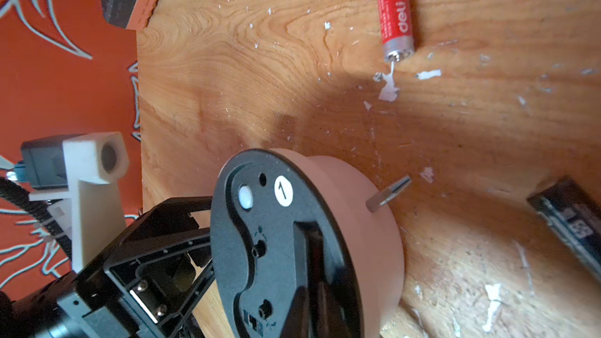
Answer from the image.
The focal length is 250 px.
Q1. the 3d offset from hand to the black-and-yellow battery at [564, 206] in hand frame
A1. Right 7.7 cm; up 4.0 cm; forward 0.1 cm.

